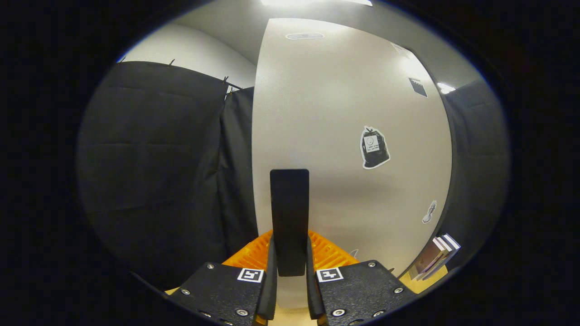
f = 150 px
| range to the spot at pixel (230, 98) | 116.5 centimetres |
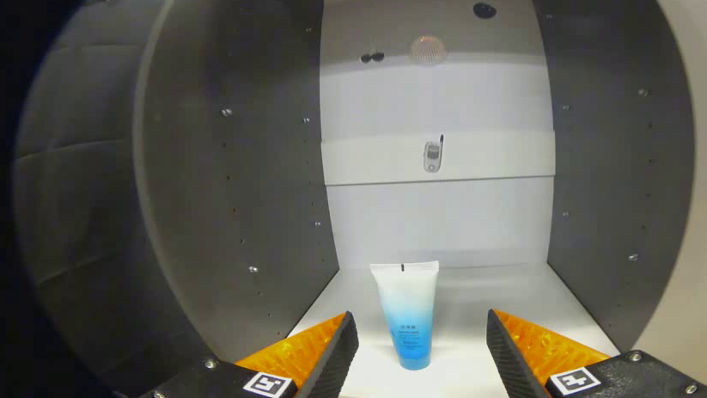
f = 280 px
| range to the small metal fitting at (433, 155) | 37.0 centimetres |
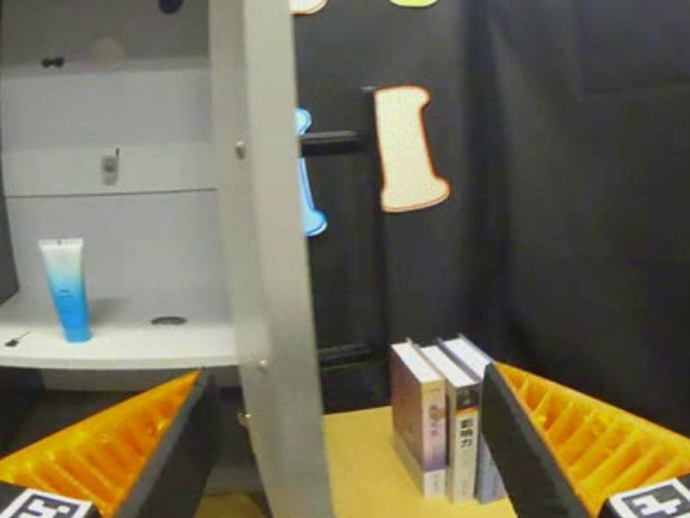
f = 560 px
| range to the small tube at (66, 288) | 54.8 centimetres |
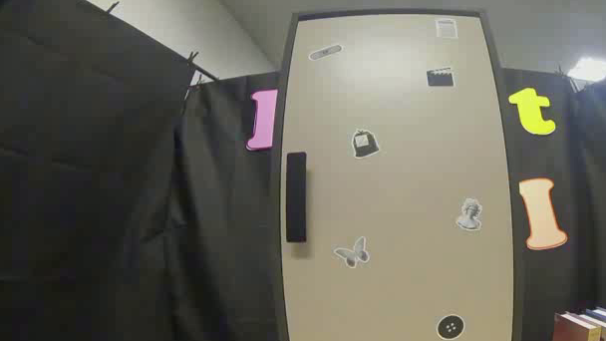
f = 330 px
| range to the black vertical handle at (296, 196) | 47.3 centimetres |
